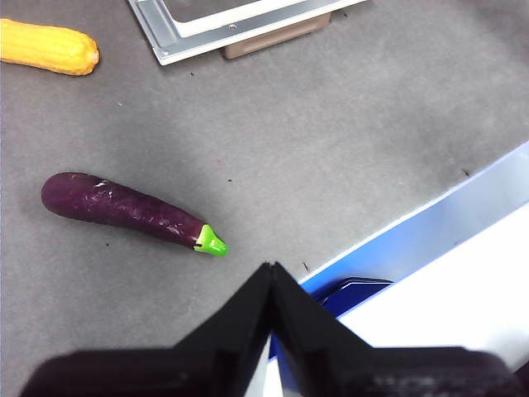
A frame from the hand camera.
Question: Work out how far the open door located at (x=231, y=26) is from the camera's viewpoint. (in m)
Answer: 0.390

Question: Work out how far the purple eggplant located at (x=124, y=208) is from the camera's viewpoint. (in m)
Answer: 0.320

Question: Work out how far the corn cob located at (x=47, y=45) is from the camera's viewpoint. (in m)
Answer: 0.371

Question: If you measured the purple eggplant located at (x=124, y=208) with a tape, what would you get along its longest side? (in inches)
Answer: 5.9

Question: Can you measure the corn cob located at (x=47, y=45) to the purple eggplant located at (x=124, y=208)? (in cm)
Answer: 19.3

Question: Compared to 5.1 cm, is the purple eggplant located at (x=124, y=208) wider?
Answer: nope

